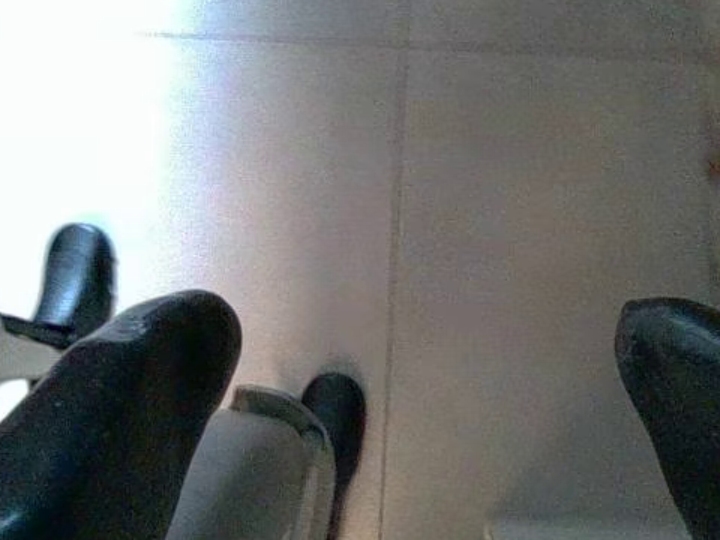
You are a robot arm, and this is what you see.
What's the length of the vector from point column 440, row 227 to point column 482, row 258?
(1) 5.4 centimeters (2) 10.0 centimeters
(1)
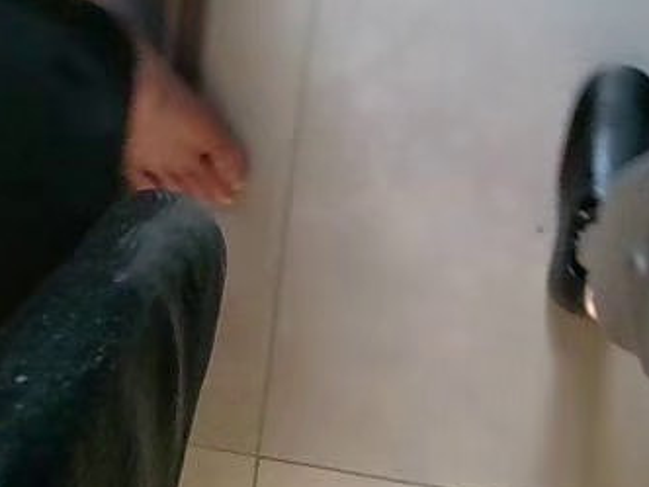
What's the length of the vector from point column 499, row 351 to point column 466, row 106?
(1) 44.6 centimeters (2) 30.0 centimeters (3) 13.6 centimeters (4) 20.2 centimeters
(4)
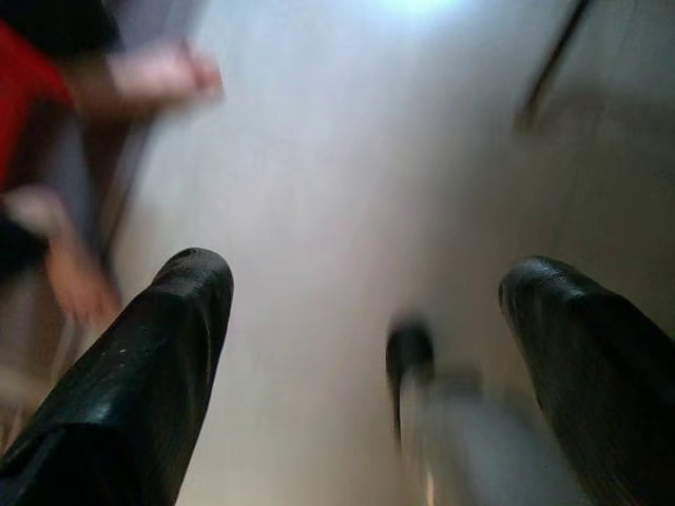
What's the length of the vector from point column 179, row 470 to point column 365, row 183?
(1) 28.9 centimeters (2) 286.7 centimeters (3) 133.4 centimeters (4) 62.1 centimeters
(4)
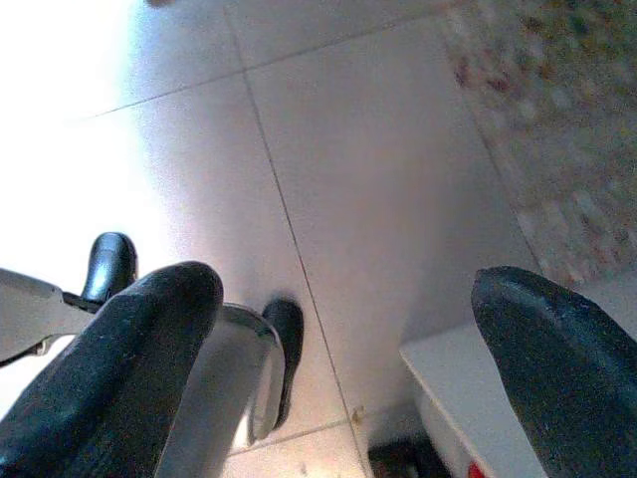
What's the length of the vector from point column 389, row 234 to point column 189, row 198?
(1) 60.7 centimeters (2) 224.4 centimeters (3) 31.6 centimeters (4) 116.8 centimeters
(3)
